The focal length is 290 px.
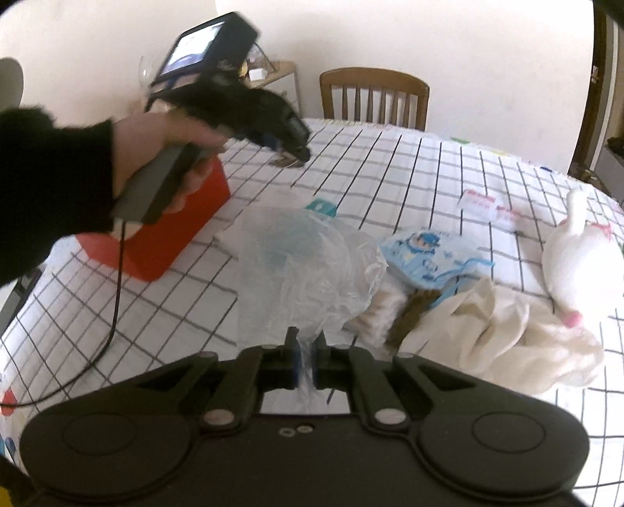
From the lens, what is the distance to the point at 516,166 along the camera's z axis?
393mm

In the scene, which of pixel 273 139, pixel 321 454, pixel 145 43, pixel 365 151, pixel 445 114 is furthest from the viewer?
pixel 445 114

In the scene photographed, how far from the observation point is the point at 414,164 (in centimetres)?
40.6

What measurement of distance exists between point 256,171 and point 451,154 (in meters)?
0.33

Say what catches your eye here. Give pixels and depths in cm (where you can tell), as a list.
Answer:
- tea bag (286,160)
- white plush toy (573,257)
- teal box (321,206)
- blue printed pouch (421,261): 26.0 cm
- cream cloth (507,332): 16.2 cm
- clear plastic bag (304,265)

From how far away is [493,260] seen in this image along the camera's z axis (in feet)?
0.86

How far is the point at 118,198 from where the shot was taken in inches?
7.07

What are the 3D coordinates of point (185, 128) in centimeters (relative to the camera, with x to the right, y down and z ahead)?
(-8.8, -9.9, 18.0)

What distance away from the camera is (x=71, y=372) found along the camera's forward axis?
217 mm

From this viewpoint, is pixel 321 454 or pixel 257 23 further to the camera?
pixel 257 23

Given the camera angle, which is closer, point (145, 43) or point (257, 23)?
point (145, 43)

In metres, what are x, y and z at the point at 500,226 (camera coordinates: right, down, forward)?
(0.239, -0.050, 0.298)

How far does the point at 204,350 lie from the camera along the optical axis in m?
0.23

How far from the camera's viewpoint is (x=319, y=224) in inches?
6.56

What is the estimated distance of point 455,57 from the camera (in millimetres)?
776

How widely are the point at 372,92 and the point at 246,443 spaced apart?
1.20m

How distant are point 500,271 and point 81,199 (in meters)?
0.37

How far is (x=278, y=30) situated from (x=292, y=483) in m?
1.37
